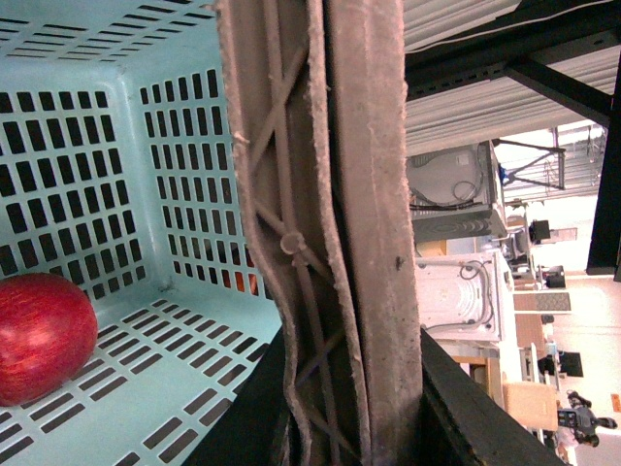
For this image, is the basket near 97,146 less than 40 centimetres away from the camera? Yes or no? yes
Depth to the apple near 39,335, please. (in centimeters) around 22.0 centimetres
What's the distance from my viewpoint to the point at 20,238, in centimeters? around 27.4 centimetres
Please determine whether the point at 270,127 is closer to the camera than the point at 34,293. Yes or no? yes
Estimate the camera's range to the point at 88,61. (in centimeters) around 27.9 centimetres
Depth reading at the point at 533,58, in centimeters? around 67.5 centimetres
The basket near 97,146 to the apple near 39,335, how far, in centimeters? around 16.1 centimetres
